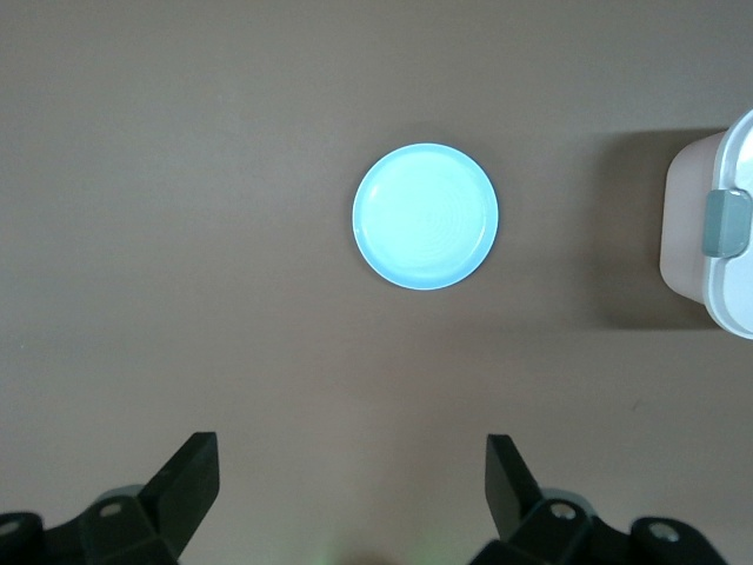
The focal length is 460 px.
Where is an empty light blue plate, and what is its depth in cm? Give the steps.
Position in the image: (425, 217)
Opposite edges: (353, 216), (498, 216)
Size in the image = 498 - 353 = 145 px
Real size: about 18.5 cm
Depth = focal length * real size / size in the image = 460 * 18.5 / 145 = 58.7 cm
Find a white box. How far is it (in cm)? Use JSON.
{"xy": [721, 234], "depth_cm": 43.6}
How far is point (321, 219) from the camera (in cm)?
60.8
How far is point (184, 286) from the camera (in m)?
0.63
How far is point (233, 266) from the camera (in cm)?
62.4
